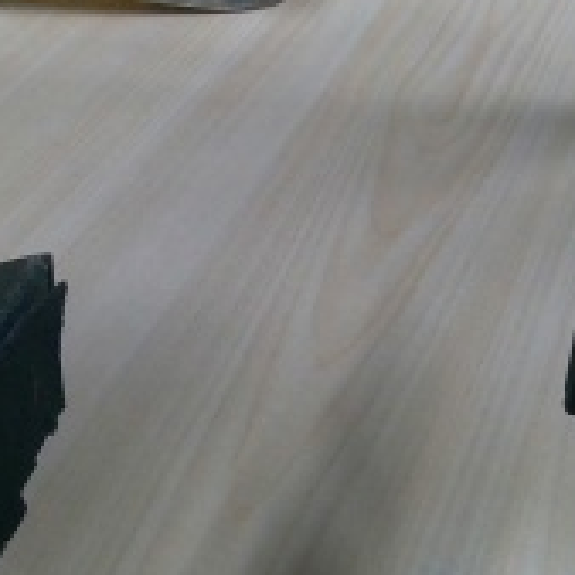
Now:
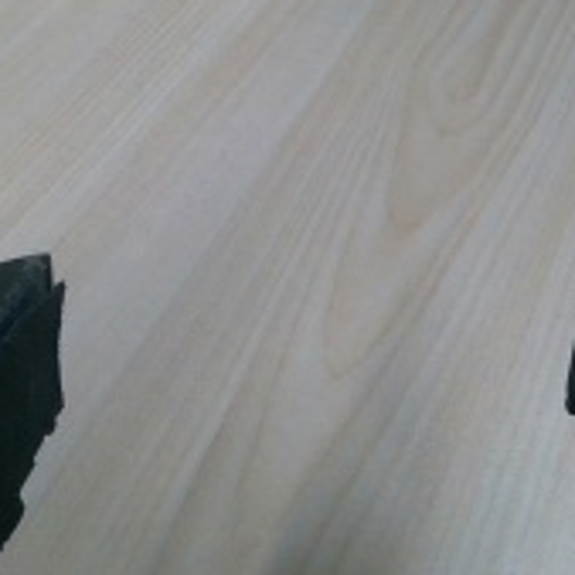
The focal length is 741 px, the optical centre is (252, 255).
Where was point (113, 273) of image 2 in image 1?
[123, 273]
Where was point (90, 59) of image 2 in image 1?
[102, 83]
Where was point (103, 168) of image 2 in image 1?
[114, 180]
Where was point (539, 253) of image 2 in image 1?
[509, 258]
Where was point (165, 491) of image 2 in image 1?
[169, 463]
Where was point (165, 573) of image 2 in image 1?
[168, 533]
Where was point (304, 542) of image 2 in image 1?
[293, 508]
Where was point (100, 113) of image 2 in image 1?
[111, 132]
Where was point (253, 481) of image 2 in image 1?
[248, 455]
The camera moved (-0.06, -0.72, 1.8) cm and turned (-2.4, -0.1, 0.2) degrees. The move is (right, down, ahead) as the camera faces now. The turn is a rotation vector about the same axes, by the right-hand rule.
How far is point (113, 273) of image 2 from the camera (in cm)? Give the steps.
Same point in image 1: (123, 273)
Lens distortion: small
Without the rotation = (123, 273) rotated by (2.4, 0.1, -0.2) degrees = (124, 242)
Disparity in y = 242 − 273 = -31 px
Pixels from centre = 242 − 255 = -13 px
Depth = (focal length × move down − pixels from centre × move ahead) / disparity = (741 × (-0.72) − (-13) × 1.8) / (-31) = (-533.52 − (-23.4)) / (-31) = -510.12 / (-31) = 16.5 cm
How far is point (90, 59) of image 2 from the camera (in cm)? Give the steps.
Same point in image 1: (102, 83)
Lens distortion: small
Without the rotation = (102, 83) rotated by (2.4, 0.1, -0.2) degrees = (101, 51)
Disparity in x = 101 − 90 = 11 px
Pixels from centre = 101 − 252 = -151 px
Depth = (focal length × move right − pixels from centre × move ahead) / disparity = (741 × (-0.06) − (-151) × 1.8) / 11 = (-44.46 − (-271.8)) / 11 = 227.34 / 11 = 20.7 cm
